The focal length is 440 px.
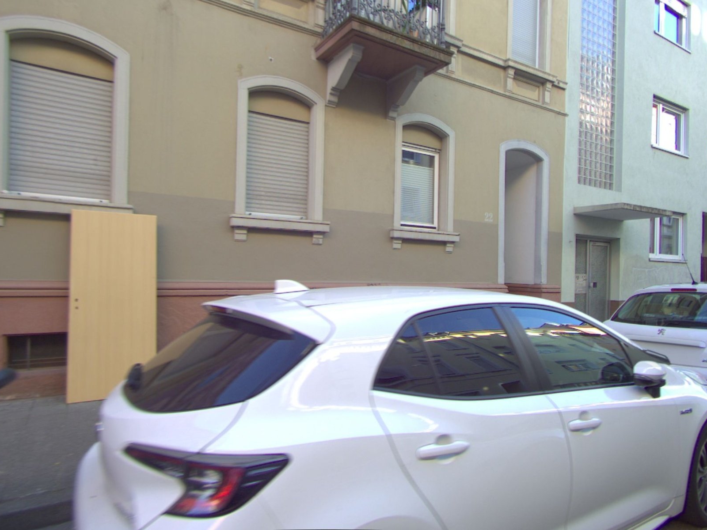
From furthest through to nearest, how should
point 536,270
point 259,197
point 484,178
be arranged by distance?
point 536,270 > point 484,178 > point 259,197

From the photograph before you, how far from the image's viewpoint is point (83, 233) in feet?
14.9

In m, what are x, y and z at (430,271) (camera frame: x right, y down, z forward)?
(1.29, 0.11, 7.47)

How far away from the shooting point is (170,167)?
517 cm

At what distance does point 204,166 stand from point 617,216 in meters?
9.60

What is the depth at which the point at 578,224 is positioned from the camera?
9.86 metres

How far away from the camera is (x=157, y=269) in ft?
16.6

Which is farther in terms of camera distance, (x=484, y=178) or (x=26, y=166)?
(x=484, y=178)

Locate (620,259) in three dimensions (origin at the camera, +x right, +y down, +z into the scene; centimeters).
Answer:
(638, -13, 1078)

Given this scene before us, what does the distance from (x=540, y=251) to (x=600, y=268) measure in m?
2.72

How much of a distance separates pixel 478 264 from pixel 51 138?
675cm

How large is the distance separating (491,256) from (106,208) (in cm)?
644

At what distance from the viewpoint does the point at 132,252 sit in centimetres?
479

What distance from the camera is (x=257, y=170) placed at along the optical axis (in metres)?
5.96

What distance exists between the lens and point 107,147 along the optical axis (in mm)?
4940

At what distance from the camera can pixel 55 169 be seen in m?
4.71

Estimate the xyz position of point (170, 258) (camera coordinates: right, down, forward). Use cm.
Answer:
(-224, -8, 521)

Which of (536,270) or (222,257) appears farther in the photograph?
(536,270)

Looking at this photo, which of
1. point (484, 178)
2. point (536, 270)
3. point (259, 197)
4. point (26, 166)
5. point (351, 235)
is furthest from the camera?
point (536, 270)

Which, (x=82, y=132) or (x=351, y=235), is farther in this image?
(x=351, y=235)

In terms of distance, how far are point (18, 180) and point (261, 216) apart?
2.67 m

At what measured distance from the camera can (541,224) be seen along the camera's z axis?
911cm

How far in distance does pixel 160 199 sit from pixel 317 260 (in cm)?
227
